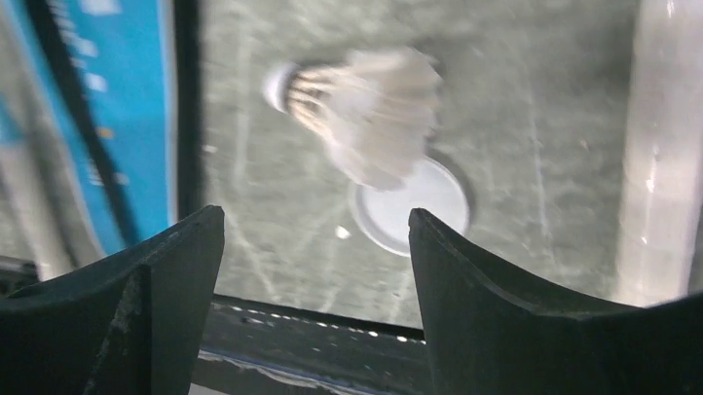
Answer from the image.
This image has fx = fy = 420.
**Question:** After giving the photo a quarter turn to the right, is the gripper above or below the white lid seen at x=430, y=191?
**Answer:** Above.

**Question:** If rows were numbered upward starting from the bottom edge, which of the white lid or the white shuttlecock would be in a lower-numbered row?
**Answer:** The white lid.

